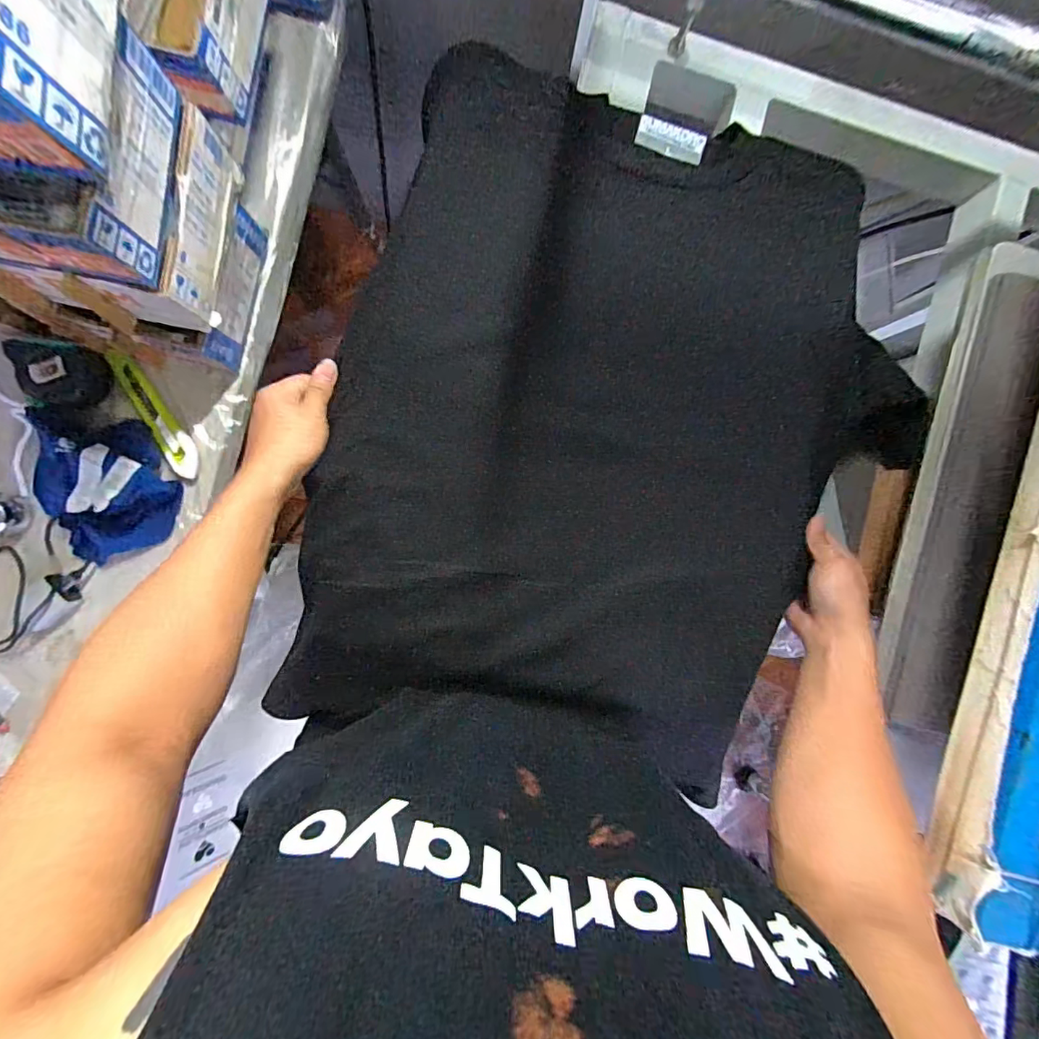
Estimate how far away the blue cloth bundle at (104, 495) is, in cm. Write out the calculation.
Endpoints: (103, 425), (103, 566)
True size ≈ 14.7 cm
Size in pixels = 566 - 425 = 141 px
Focal length ≈ 480 px
Depth = focal length × true size / size in pixels = 480 × 14.7 / 141 = 50.0 cm
